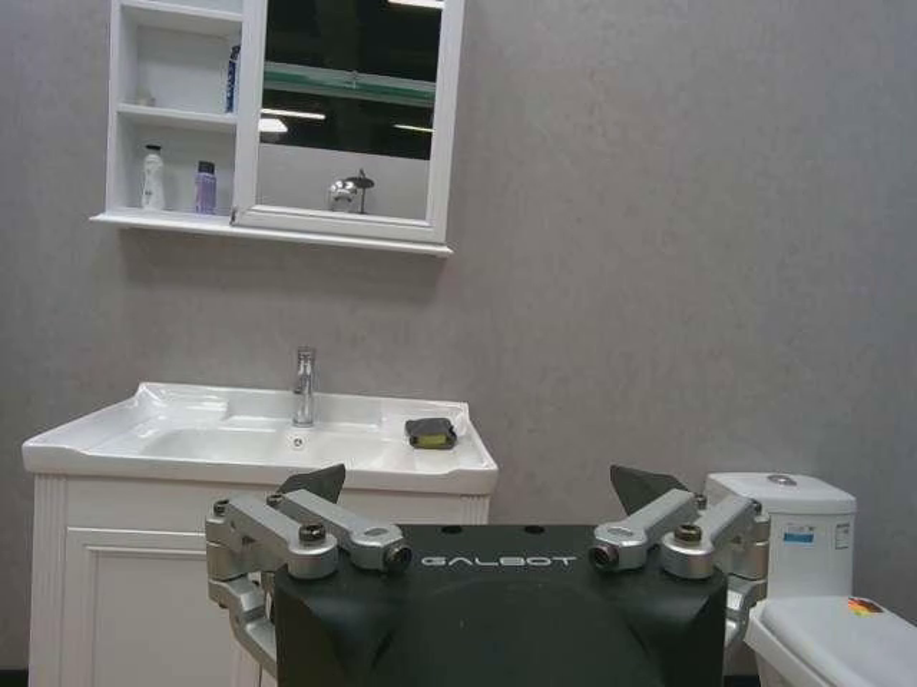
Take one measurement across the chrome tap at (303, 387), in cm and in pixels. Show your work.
Real size: about 17.6 cm
Opposite edges: (302, 427), (305, 347)
Apparent size = sqrt((305 - 302)^2 + (427 - 347)^2) = 80 px
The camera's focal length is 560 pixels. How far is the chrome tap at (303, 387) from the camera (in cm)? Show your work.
Depth = focal length * real size / apparent size = 560 * 17.6 / 80 = 123.2 cm
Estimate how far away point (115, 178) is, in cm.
116.7
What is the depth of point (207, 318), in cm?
125.2
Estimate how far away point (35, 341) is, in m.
1.238
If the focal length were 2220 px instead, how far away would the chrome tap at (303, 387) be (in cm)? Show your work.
Depth = focal length * real size / apparent size = 2220 * 17.6 / 80 = 488.4 cm
